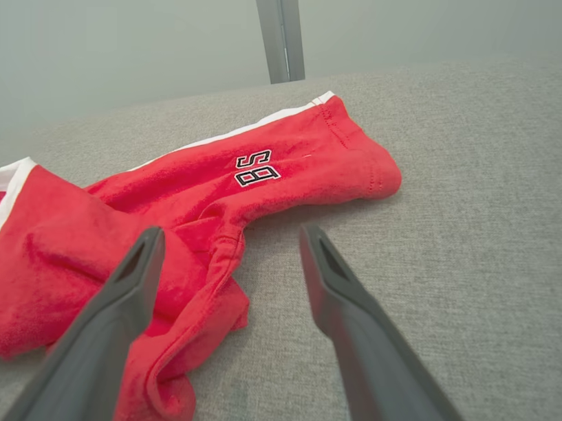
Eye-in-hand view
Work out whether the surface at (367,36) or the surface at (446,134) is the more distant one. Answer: surface at (367,36)
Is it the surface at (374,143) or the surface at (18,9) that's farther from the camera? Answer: surface at (18,9)
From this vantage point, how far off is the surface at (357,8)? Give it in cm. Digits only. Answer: 63
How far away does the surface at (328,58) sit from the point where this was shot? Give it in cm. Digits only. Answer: 69
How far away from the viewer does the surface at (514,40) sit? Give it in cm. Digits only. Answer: 64
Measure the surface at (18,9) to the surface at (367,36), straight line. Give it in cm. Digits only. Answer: 75
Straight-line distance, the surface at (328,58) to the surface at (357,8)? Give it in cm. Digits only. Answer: 10
